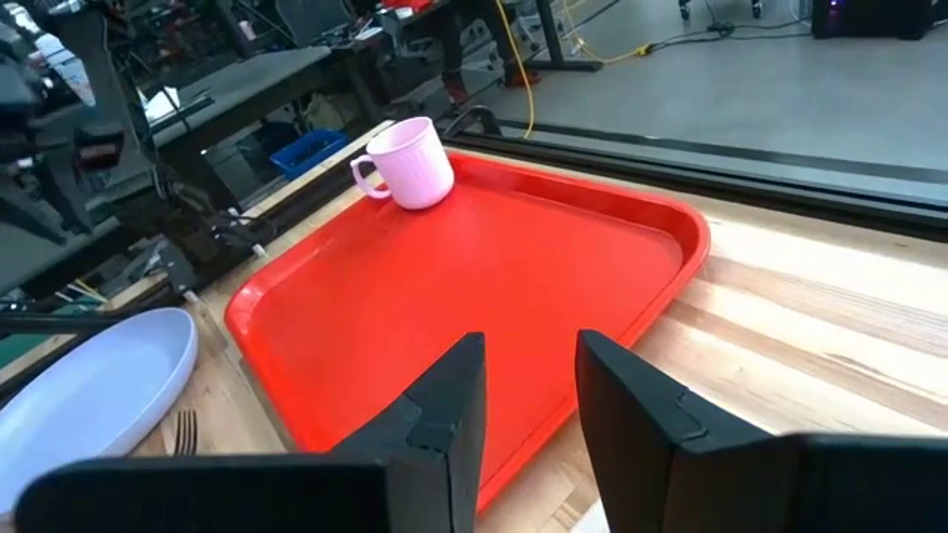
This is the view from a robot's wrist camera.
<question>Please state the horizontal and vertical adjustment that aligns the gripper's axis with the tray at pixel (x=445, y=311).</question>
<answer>4.6 centimeters left / 14.1 centimeters down</answer>
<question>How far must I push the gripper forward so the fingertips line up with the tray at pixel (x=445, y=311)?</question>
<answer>About 31.0 centimeters</answer>
